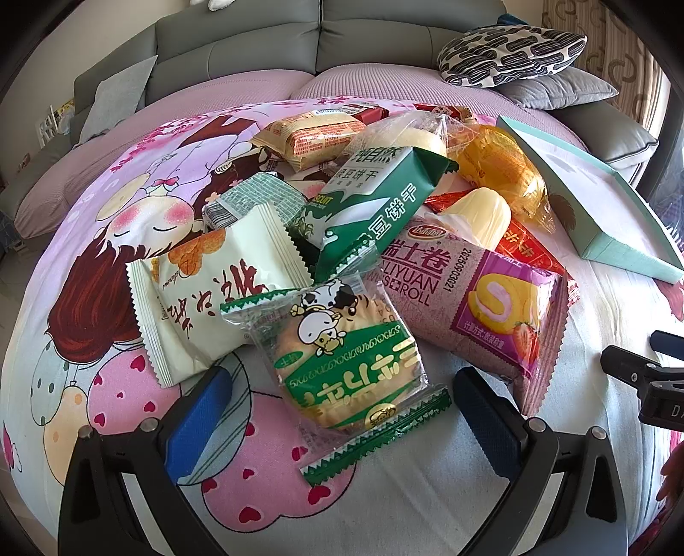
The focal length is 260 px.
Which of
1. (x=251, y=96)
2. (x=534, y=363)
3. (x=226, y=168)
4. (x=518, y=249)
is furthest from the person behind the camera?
(x=251, y=96)

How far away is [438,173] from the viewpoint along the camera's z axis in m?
0.103

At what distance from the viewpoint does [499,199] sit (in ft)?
0.370

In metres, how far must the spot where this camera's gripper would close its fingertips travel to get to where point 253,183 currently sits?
0.119

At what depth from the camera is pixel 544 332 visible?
3.18 inches

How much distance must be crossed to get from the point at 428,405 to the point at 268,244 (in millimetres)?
92

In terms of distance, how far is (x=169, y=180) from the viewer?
17.8 centimetres

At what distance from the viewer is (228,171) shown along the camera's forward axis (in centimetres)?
18.8

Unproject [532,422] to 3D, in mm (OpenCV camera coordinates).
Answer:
(61, 41, 60)

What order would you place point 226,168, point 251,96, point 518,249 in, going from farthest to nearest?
point 251,96 > point 226,168 > point 518,249

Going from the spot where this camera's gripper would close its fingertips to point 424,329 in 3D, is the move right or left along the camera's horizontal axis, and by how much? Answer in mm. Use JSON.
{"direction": "right", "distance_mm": 33}

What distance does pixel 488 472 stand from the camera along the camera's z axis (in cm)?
7.7

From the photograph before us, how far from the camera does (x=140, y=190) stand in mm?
172

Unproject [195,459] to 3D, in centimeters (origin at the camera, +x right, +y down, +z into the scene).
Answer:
(-5.0, 5.6, 6.6)

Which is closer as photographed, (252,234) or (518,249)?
(252,234)

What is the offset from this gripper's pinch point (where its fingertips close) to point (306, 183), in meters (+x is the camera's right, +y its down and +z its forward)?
(-0.025, -0.116, 0.049)

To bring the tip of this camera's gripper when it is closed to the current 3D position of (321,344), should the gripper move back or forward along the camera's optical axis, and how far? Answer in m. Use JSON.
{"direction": "back", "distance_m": 0.046}

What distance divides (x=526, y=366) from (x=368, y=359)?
0.188 ft

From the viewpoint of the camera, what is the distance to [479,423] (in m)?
0.077

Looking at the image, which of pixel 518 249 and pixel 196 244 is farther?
pixel 518 249

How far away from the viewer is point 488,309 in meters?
0.083

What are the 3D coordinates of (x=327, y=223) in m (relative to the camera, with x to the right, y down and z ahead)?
(-0.005, -0.028, 0.101)

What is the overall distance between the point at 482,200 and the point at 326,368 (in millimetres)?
109

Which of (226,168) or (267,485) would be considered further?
(226,168)

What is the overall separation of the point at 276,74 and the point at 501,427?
3.096 feet

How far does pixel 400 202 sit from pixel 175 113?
2.190ft

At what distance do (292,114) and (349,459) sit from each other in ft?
1.122
